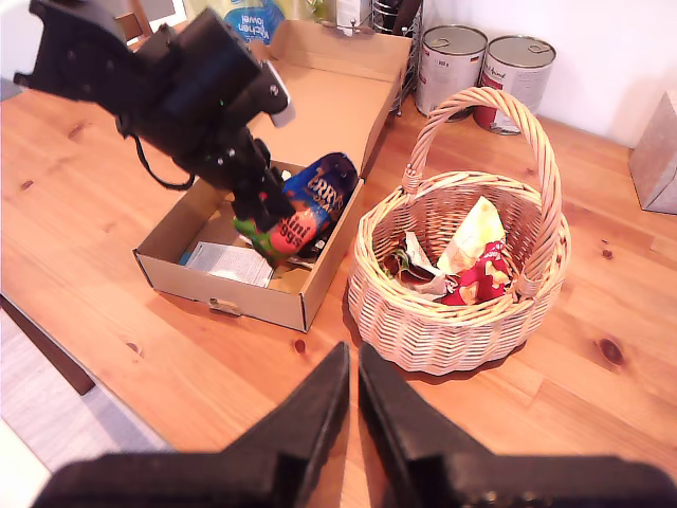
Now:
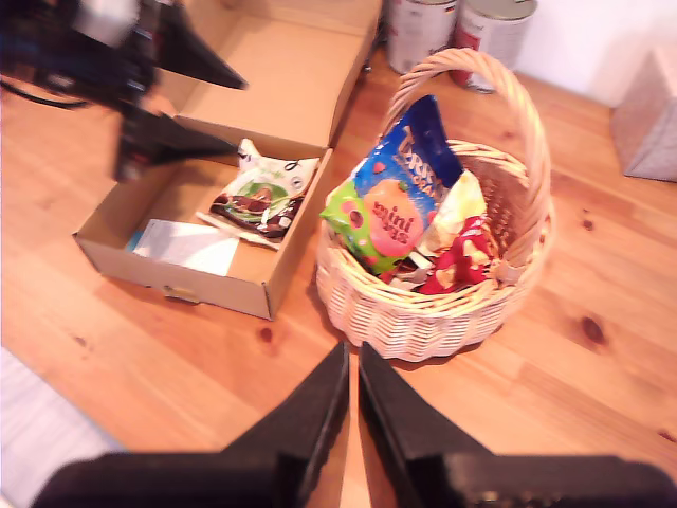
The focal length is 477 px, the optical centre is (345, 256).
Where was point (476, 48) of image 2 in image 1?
[496, 89]
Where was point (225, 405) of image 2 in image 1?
[261, 408]
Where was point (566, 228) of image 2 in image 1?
[585, 256]
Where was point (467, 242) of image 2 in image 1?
[488, 263]
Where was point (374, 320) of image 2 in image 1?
[401, 330]
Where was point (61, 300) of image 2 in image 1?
[118, 309]
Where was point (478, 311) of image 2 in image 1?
[499, 323]
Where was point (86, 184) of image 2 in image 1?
[145, 211]
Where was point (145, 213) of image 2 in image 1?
[194, 236]
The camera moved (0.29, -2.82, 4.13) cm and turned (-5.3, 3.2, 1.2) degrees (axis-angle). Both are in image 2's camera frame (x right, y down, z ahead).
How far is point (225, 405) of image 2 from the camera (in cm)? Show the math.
Match in image 1: (261, 408)
Lens distortion: small
Corrected for the turn = (261, 408) rotated by (5.3, -3.2, -1.2) degrees = (238, 364)
Disparity in y = 364 - 405 = -41 px
Pixels from centre = 364 - 256 = 108 px
Depth = (focal length * move down - pixels from centre * move ahead) / disparity = (477 * (-2.82) - 108 * 4.13) / (-41) = (-1345.14 - 446.04) / (-41) = -1791.18 / (-41) = 43.7 cm
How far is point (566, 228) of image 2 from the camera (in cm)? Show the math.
Match in image 1: (585, 256)
Lens distortion: small
Corrected for the turn = (585, 256) rotated by (5.3, -3.2, -1.2) degrees = (553, 208)
Disparity in y = 208 - 228 = -20 px
Pixels from centre = 208 - 256 = -48 px
Depth = (focal length * move down - pixels from centre * move ahead) / disparity = (477 * (-2.82) - (-48) * 4.13) / (-20) = (-1345.14 - (-198.24)) / (-20) = -1146.9 / (-20) = 57.3 cm
